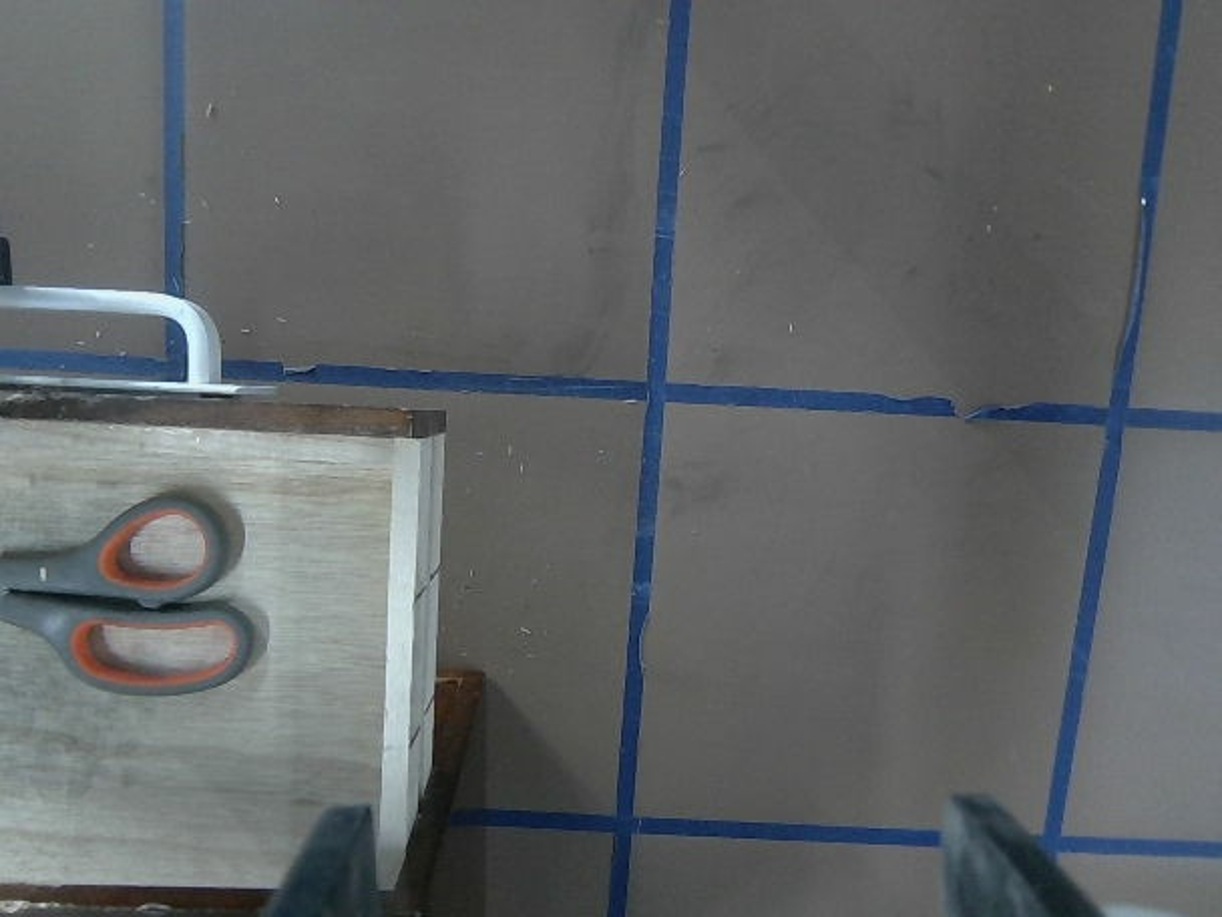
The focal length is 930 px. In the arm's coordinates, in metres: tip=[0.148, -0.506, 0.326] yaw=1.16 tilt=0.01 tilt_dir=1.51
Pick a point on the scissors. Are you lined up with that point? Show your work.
Scissors: pixel (93, 602)
Spot straight below the gripper: (606, 534)
Gap right in the picture ~ -0.200 m
Gap up in the picture ~ -0.003 m
Picture right, in the arm's axes = (cos(yaw), sin(yaw)) = (cos(1.16), sin(1.16)) = (0.399, 0.917)
Picture up, in the arm's axes = (-sin(yaw), cos(yaw)) = (-0.917, 0.399)
Move = gap right * picture right + gap up * picture up = -0.200 * (0.399, 0.917) + (-0.003) * (-0.917, 0.399) = (-0.077, -0.185) m
Target = tip + move = (0.148, -0.506) + (-0.077, -0.185) = (0.071, -0.691) m
Distance to move = sqrt((-0.077)**2 + (-0.185)**2) = 0.200 m
Lined up (within 0.02 m)? 0.200 >= 0.02, so no
